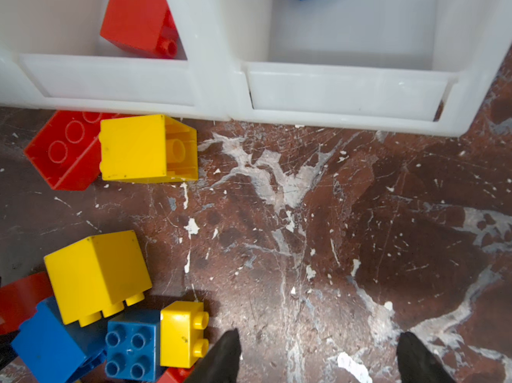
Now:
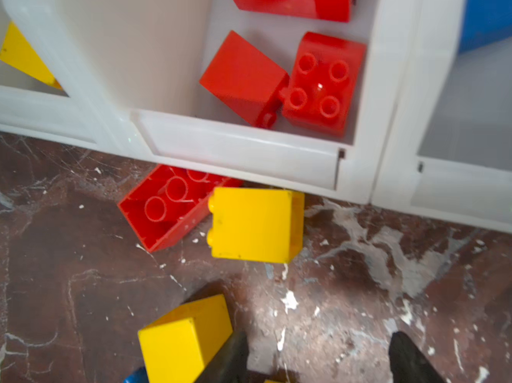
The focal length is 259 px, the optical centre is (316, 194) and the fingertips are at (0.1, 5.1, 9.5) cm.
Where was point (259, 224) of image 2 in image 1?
[139, 145]
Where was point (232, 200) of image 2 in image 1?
[115, 128]
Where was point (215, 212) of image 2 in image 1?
[102, 141]
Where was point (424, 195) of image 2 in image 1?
[258, 95]
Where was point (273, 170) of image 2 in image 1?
[146, 97]
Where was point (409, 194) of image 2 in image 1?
[247, 96]
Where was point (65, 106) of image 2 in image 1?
out of view
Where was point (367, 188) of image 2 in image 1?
[217, 99]
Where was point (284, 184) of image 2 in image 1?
[159, 110]
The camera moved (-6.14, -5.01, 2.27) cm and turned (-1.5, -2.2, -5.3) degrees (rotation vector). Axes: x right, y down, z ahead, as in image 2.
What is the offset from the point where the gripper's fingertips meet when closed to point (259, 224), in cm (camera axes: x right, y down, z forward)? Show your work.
In image 1: (139, 145)
Lens distortion: small
With the camera's turn undone = (139, 145) rotated by (1.5, 2.2, 5.3) degrees = (158, 124)
Parallax in x = 158 - 259 = -101 px
Pixels from centre = 158 - 316 = -158 px
Depth = (focal length × move right - pixels from centre × move ahead) / parallax = (259 × (-6.14) - (-158) × 2.27) / (-101) = (-1590.26 - (-358.66)) / (-101) = -1231.6 / (-101) = 12.2 cm
Right of the camera = (x - centre x) × depth / focal length = (259 - 316) × 12.2 / 259 = -2.7 cm
Down from the camera = (y - centre y) × depth / focal length = (224 - 194) × 12.2 / 259 = 1.4 cm
Offset = (right, down, depth) - fingertips = (-2.7, 1.4, 12.2) - (0.1, 5.1, 9.5) = (-2.8, -3.7, 2.7) cm
Is that point where the fingertips would close? no
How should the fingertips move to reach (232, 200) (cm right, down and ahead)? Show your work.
In image 1: (115, 128)
Lens distortion: small
With the camera's turn undone = (115, 128) rotated by (1.5, 2.2, 5.3) degrees = (136, 105)
Parallax in x = 136 - 232 = -96 px
Pixels from centre = 136 - 316 = -180 px
Depth = (focal length × move right - pixels from centre × move ahead) / parallax = (259 × (-6.14) - (-180) × 2.27) / (-96) = (-1590.26 - (-408.6)) / (-96) = -1181.66 / (-96) = 12.3 cm
Right of the camera = (x - centre x) × depth / focal length = (232 - 316) × 12.3 / 259 = -4.0 cm
Down from the camera = (y - centre y) × depth / focal length = (200 - 194) × 12.3 / 259 = 0.3 cm
Offset = (right, down, depth) - fingertips = (-4.0, 0.3, 12.3) - (0.1, 5.1, 9.5) = (-4.1, -4.8, 2.8) cm
Is that point where the fingertips would close? no
